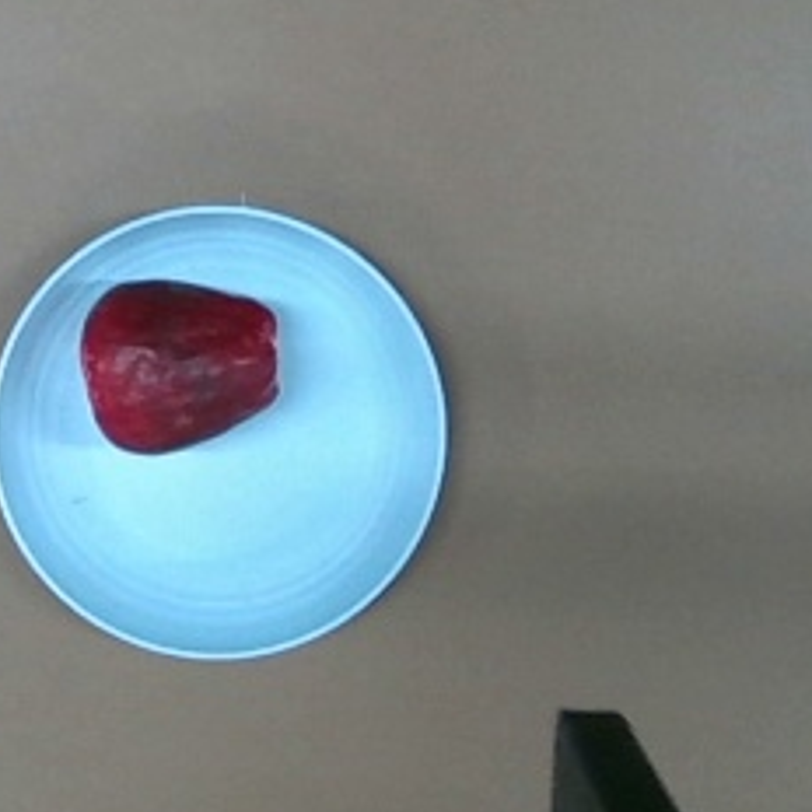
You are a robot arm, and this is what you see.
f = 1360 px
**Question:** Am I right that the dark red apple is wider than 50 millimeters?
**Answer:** yep

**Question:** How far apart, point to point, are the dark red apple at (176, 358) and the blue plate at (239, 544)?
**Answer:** 121 millimeters

